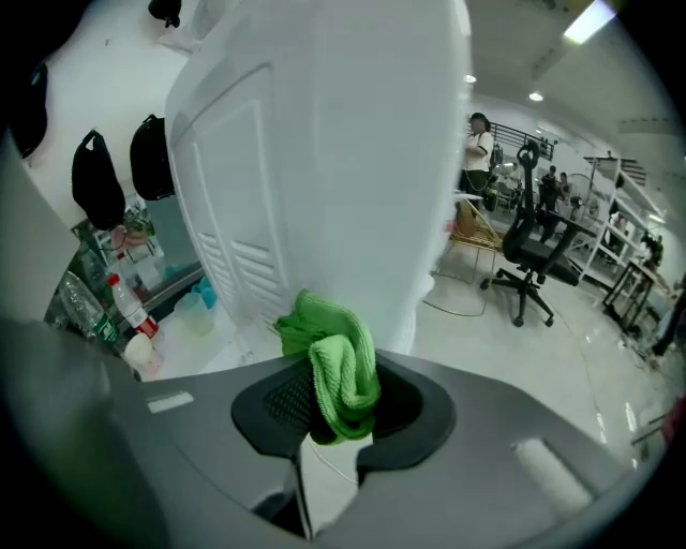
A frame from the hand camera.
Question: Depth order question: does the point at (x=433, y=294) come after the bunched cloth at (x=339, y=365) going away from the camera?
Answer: Yes.

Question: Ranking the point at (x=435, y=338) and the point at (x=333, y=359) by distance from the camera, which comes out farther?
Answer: The point at (x=435, y=338).

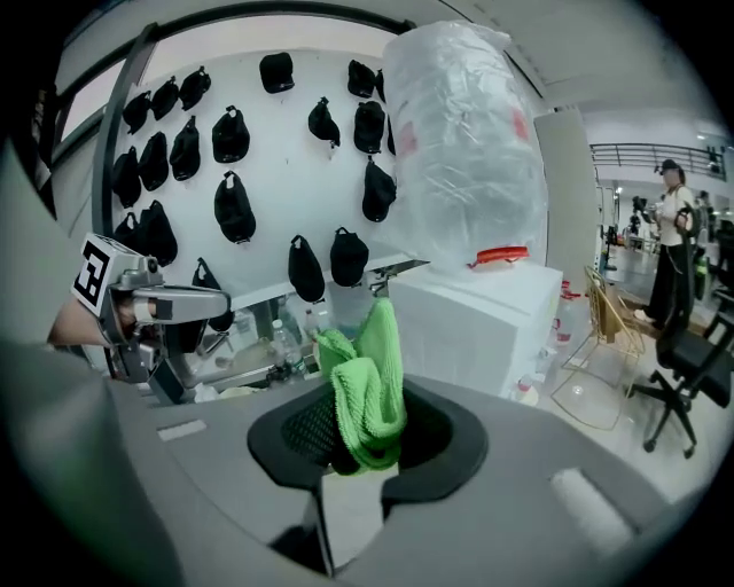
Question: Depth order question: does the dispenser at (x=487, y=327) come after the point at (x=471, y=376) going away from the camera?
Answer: No.

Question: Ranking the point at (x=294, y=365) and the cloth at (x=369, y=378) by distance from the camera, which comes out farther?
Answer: The point at (x=294, y=365).

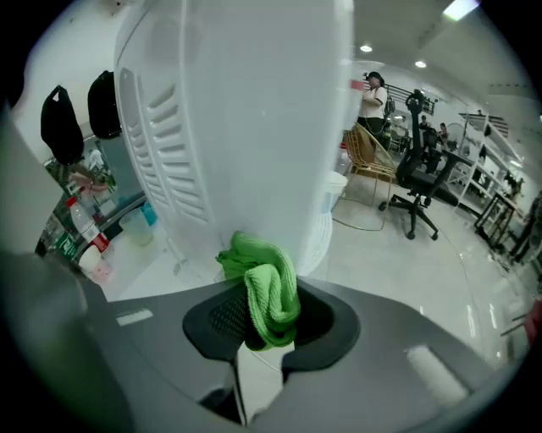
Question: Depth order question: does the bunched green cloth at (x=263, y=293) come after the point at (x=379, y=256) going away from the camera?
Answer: No.

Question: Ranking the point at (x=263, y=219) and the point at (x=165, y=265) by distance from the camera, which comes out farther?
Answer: The point at (x=165, y=265).

